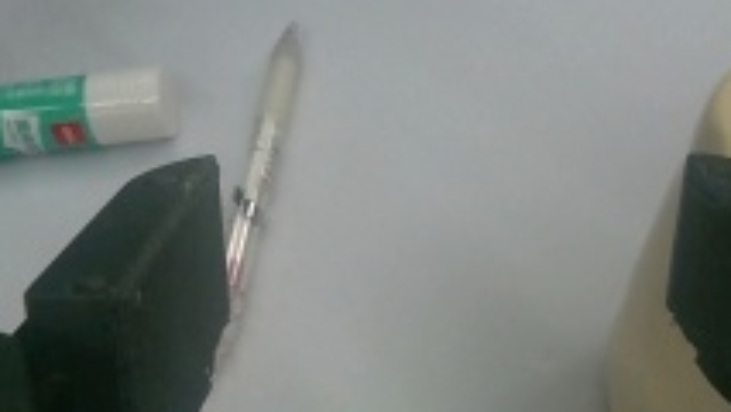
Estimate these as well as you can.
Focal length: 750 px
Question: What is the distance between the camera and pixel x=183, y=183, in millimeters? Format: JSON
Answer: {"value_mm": 95}

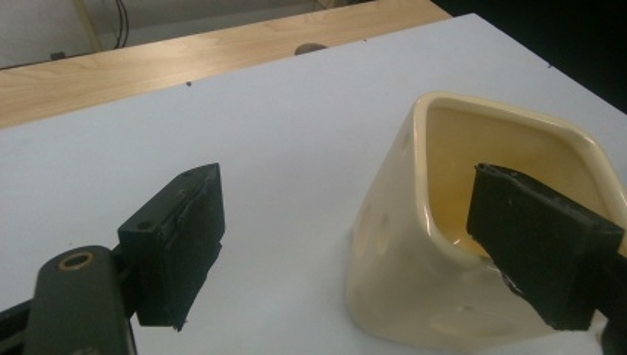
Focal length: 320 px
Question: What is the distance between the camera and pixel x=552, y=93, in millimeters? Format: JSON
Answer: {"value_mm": 352}

